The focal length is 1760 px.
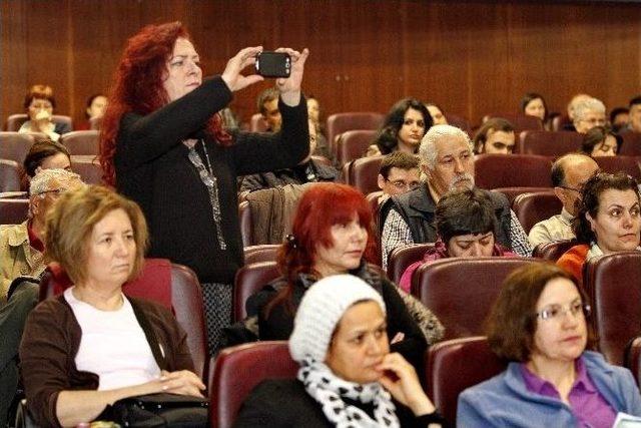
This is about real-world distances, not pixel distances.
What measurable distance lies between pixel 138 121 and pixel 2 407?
0.84m

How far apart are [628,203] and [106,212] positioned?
6.28ft

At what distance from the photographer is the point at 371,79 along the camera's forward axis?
13.9m

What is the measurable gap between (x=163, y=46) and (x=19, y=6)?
27.3ft

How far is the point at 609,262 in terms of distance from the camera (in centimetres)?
470

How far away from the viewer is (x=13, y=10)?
1261 centimetres

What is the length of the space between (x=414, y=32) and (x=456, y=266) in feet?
31.7

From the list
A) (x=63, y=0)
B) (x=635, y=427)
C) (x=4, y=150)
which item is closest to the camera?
(x=635, y=427)

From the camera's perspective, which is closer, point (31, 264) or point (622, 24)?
point (31, 264)

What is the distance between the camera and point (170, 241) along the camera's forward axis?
4543 millimetres

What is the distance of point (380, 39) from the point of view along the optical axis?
13883 mm

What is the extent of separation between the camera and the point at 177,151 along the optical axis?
459cm

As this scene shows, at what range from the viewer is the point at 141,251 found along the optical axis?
4040mm

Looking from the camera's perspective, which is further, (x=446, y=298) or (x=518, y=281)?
(x=446, y=298)

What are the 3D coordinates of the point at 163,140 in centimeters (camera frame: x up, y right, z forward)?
(18, -39, 433)

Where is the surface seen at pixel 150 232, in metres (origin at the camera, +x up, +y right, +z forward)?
(-0.05, -0.44, 4.55)

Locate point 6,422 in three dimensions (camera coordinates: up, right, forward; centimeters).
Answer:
(-55, -82, 461)

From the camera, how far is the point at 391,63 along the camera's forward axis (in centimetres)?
1398

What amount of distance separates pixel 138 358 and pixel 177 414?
38cm

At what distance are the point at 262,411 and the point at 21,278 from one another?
4.25ft

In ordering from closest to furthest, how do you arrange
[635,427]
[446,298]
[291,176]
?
1. [635,427]
2. [446,298]
3. [291,176]

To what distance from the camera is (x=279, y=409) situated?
3419 mm

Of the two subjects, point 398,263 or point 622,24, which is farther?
point 622,24
